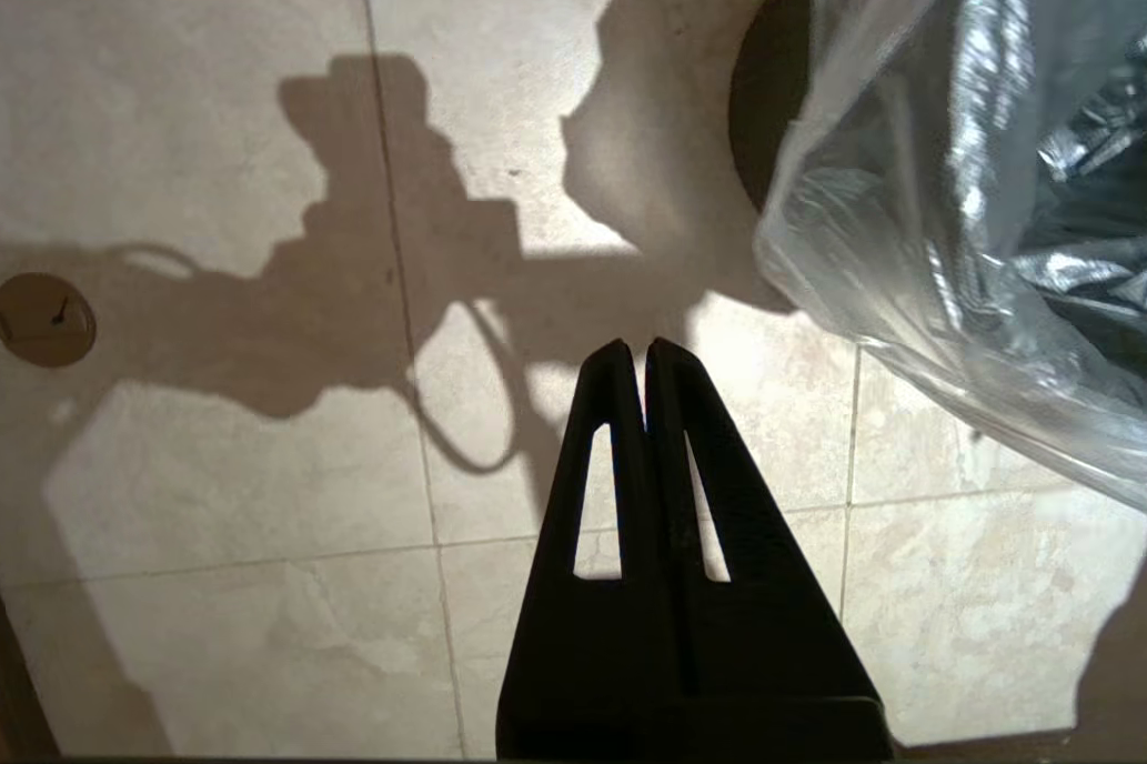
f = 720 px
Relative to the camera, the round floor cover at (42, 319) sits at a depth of 445 mm.
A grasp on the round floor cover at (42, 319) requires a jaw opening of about 60 mm.
